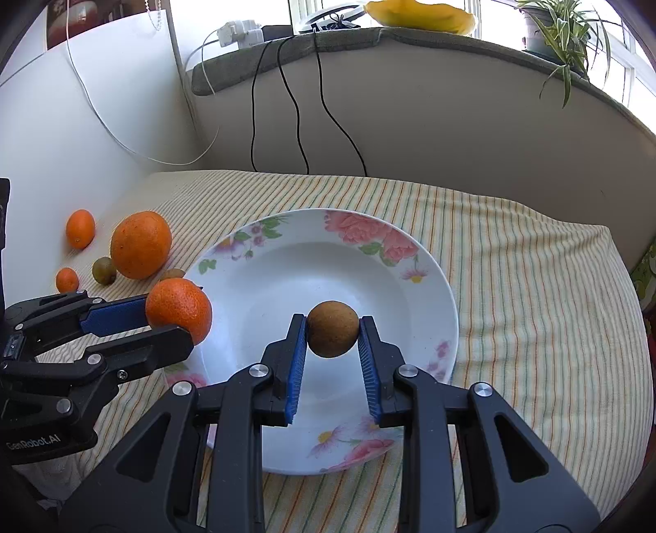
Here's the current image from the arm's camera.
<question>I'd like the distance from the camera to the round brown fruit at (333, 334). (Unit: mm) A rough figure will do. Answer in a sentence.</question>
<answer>I'd estimate 105 millimeters.</answer>
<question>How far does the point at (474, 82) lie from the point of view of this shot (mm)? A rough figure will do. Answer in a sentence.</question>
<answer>The point at (474, 82) sits about 255 millimeters away.</answer>
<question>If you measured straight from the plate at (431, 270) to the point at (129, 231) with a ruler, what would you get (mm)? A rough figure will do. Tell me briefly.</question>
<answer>248 millimeters</answer>
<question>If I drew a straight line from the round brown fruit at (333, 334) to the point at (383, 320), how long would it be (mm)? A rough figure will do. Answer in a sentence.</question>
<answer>I get 53 millimeters.</answer>
